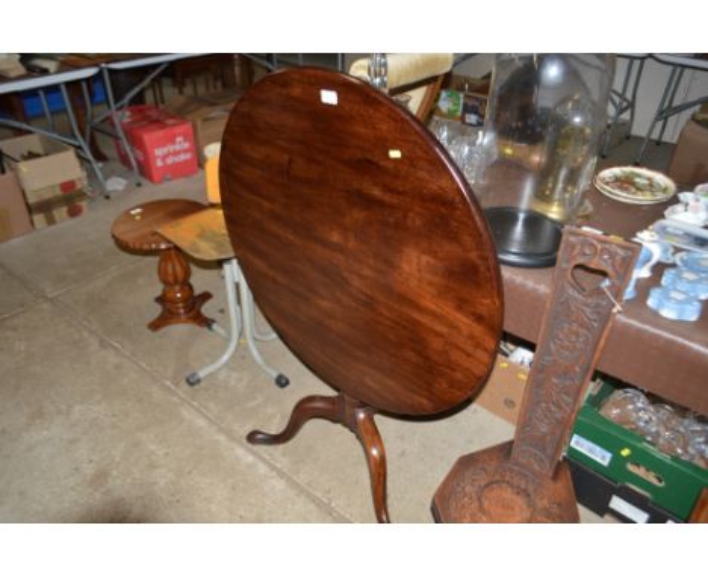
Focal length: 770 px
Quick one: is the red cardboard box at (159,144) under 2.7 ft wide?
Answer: Yes
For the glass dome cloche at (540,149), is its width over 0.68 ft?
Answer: Yes
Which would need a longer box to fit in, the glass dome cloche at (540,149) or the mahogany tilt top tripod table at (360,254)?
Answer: mahogany tilt top tripod table
